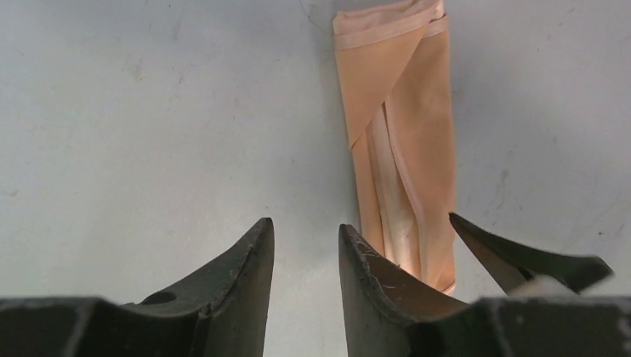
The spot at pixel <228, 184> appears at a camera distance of 9.5 inches.
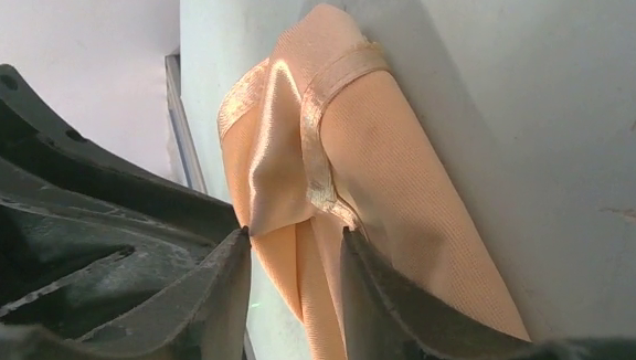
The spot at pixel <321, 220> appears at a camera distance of 5.7 inches.
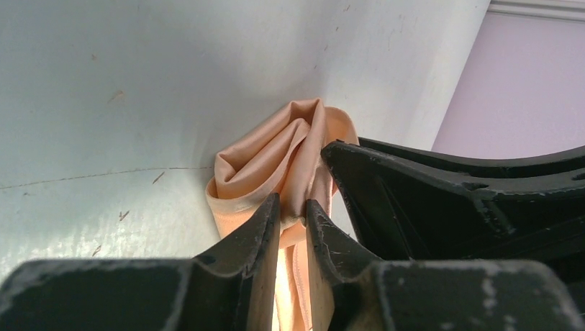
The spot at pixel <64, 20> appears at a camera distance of 3.3 inches.
